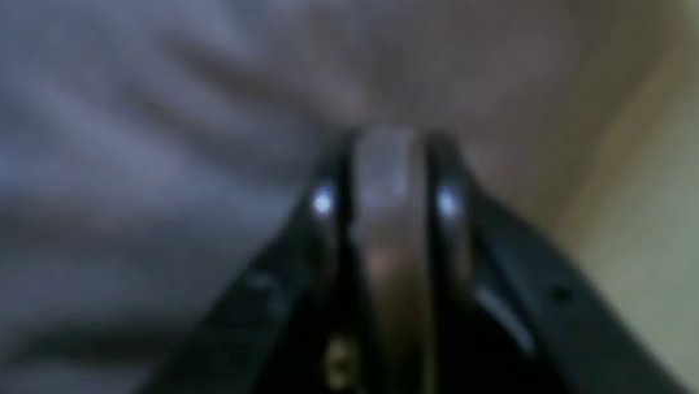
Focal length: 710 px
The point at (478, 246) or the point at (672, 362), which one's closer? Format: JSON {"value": "point at (478, 246)"}
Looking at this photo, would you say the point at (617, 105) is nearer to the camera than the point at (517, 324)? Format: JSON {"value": false}
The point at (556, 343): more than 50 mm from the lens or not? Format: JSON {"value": true}
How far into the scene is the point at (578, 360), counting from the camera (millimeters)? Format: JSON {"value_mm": 68}
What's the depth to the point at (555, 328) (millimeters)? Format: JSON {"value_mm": 74}
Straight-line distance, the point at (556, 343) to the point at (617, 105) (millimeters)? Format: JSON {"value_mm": 100}
